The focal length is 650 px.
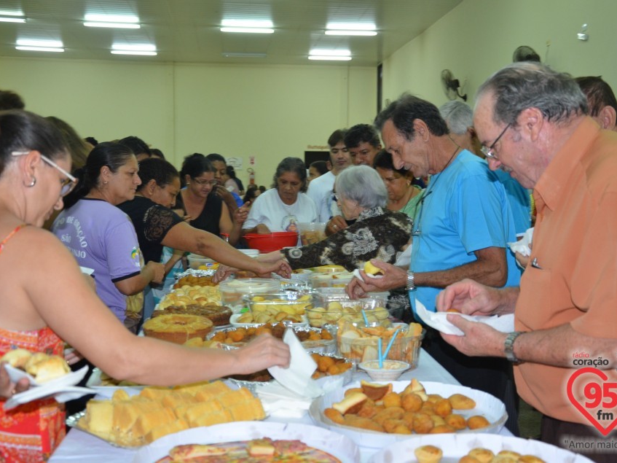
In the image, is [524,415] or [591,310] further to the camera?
[524,415]

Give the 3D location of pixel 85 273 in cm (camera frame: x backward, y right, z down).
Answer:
(-200, -67, 13)

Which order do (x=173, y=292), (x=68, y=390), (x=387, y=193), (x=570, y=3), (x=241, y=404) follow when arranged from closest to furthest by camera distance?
(x=68, y=390) → (x=241, y=404) → (x=173, y=292) → (x=387, y=193) → (x=570, y=3)

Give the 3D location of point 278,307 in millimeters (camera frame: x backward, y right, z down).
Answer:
(-2779, -126, 321)

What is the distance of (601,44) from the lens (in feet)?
16.8

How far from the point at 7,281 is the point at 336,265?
93.4 inches

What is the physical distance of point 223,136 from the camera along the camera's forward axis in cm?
1345

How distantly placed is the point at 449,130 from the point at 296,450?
2.06 meters

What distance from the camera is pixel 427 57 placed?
10122mm

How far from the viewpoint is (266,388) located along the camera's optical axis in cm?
179

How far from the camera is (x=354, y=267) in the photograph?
3554mm

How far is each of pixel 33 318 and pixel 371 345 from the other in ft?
3.36

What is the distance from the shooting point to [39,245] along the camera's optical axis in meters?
1.38

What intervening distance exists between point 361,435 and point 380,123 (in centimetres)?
179

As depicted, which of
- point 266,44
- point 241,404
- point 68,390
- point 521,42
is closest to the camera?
point 68,390

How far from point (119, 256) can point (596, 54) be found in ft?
13.8

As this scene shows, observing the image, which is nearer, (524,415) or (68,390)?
(68,390)

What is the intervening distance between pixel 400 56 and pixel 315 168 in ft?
13.1

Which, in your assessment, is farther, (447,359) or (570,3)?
(570,3)

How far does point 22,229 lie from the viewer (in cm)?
140

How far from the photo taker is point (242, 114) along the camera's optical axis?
13450mm

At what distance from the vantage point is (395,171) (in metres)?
4.26

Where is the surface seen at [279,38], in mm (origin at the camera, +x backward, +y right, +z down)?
(-10804, -479, -3180)
